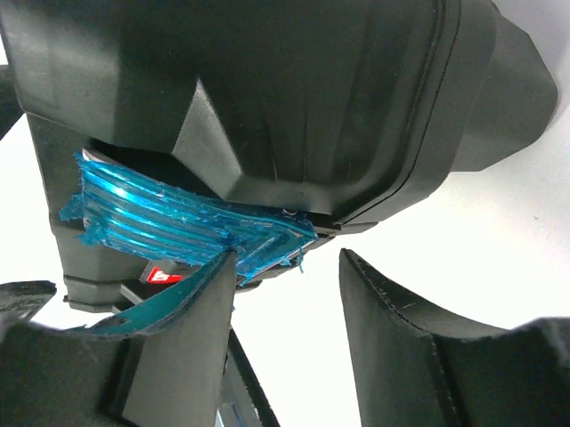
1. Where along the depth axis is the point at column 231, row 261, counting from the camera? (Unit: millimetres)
135 mm.
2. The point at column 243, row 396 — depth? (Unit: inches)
18.6 in.
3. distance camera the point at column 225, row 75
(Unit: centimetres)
7.7 cm.
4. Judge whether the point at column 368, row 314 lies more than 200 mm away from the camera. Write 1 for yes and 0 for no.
0
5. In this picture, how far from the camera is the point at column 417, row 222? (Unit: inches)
9.6 in.
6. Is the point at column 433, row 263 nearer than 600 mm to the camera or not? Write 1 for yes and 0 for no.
1
